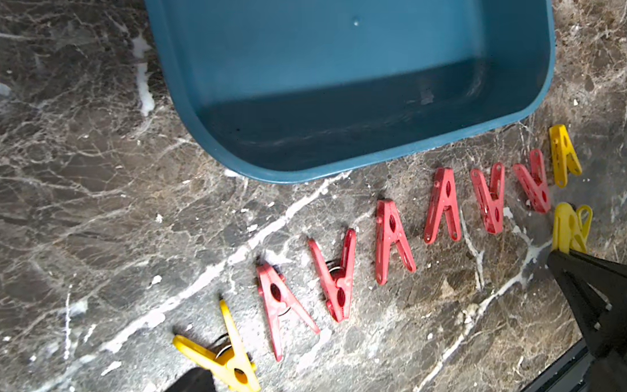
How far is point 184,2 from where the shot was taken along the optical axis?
0.223 m

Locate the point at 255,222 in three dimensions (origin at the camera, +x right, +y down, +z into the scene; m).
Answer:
(-0.033, 0.014, 0.251)

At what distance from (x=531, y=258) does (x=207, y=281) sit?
278 millimetres

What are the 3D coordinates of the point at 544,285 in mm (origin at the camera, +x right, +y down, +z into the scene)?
(225, 83, 345)

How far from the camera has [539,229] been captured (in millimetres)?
336

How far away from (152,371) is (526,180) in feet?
0.979

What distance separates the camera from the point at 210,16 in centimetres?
22.9

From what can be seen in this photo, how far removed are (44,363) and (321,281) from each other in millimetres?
139

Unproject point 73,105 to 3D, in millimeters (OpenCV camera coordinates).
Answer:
(-114, -43, 218)

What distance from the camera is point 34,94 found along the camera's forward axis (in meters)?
0.213

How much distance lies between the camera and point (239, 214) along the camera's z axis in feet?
0.814

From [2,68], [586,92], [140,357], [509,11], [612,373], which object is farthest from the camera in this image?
[586,92]

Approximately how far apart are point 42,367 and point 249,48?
0.598 ft

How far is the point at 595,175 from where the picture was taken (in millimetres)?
360

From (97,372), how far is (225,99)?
0.484 feet

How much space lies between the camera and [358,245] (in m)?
0.275

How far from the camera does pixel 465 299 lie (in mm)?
312

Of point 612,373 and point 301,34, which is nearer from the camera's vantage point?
point 612,373

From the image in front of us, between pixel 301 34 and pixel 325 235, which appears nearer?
pixel 301 34

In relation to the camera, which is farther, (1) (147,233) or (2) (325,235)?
(2) (325,235)

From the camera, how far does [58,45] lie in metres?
0.214

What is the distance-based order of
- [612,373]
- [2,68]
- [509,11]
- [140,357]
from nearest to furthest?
1. [612,373]
2. [2,68]
3. [140,357]
4. [509,11]

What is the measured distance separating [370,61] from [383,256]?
0.419 ft
